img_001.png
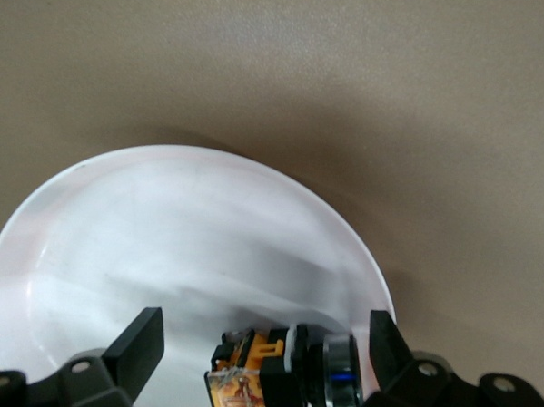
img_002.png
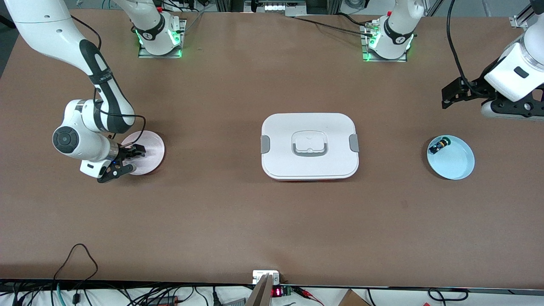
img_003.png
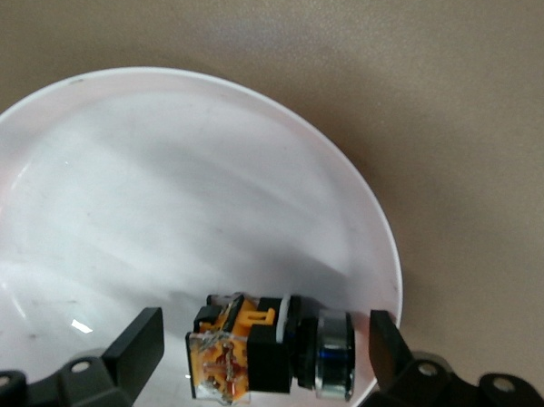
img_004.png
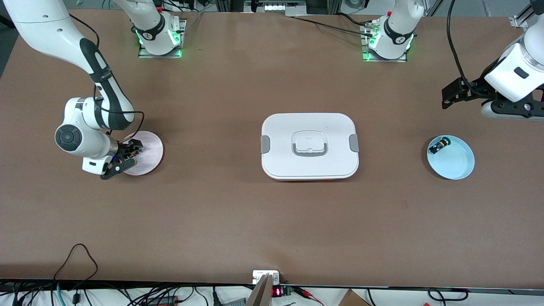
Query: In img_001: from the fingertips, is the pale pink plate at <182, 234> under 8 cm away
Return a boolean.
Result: true
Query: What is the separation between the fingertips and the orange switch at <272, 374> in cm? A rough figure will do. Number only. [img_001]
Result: 3
